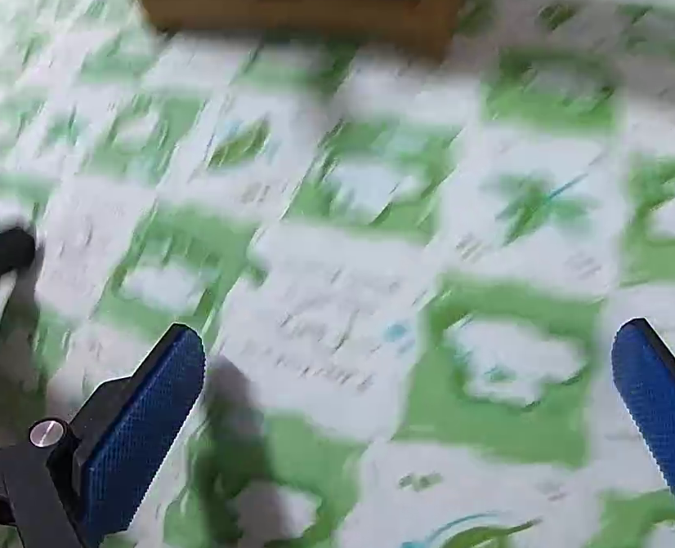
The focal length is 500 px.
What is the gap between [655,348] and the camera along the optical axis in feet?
0.29

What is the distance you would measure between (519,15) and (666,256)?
0.379 feet

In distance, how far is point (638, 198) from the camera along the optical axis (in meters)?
0.12

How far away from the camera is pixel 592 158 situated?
13.3cm

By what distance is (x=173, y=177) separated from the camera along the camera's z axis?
161mm

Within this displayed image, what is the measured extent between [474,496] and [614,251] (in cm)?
7.2

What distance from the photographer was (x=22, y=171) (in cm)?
18.0

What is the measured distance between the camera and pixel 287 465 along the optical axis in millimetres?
113

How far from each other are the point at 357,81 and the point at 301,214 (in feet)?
0.19

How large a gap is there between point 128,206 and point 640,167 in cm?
16.4

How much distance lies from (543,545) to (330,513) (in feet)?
0.15

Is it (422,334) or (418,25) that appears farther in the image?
(418,25)

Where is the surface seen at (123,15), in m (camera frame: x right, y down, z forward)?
(-0.120, -0.130, 0.226)

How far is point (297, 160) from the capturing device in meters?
0.15

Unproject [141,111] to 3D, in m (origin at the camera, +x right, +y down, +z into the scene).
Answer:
(-0.080, -0.061, 0.183)

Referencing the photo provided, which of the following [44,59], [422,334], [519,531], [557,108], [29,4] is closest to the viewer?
[519,531]

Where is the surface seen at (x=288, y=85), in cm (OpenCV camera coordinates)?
(-1.9, -6.7, 17.3)

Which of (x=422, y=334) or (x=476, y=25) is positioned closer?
(x=422, y=334)

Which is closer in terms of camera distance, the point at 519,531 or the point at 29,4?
the point at 519,531

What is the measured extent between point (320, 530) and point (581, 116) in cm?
14.0

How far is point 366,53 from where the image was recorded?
0.17 meters

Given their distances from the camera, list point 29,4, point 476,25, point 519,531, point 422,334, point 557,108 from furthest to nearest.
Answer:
1. point 29,4
2. point 476,25
3. point 557,108
4. point 422,334
5. point 519,531

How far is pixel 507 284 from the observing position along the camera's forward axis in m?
0.12
